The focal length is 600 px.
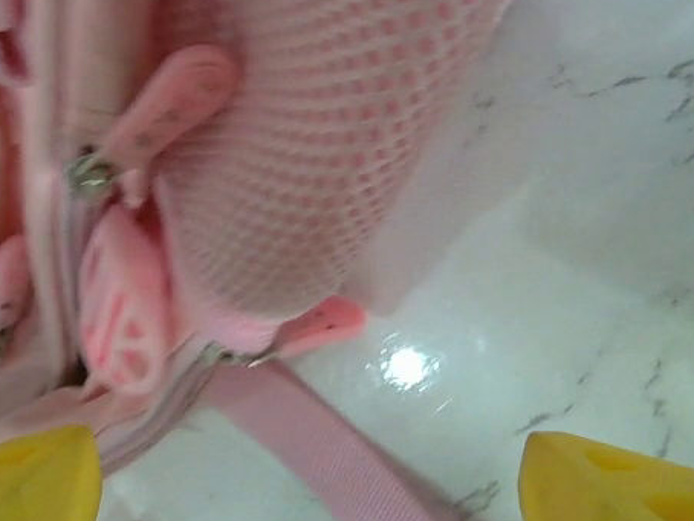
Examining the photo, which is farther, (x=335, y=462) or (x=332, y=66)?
(x=335, y=462)

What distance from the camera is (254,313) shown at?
0.358 ft

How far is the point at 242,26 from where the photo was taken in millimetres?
94

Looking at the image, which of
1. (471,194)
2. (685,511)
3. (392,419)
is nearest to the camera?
(685,511)

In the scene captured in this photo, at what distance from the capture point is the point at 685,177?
0.108 metres

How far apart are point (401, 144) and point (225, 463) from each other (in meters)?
0.137

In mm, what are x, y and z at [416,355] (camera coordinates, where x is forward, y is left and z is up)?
(145, -16, -22)

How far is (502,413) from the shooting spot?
0.135m

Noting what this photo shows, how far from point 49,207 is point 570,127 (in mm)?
109

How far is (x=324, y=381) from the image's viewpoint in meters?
0.162

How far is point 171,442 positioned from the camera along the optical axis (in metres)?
0.204

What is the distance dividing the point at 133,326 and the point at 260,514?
0.299 ft

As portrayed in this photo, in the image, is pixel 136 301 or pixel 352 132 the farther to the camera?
pixel 136 301

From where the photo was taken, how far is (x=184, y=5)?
0.328ft

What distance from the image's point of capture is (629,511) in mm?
69

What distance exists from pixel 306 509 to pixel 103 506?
0.363ft

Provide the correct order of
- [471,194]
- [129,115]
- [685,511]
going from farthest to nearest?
1. [471,194]
2. [129,115]
3. [685,511]

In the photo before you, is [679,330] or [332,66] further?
[679,330]

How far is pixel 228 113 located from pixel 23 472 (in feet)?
0.207

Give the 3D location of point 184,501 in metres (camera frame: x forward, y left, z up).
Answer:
(0.206, 0.056, -0.082)

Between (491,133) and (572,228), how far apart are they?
0.025m

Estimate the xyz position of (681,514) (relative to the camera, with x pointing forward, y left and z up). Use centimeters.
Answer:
(7.6, -4.0, -3.0)

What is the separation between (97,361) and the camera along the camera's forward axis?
0.134m
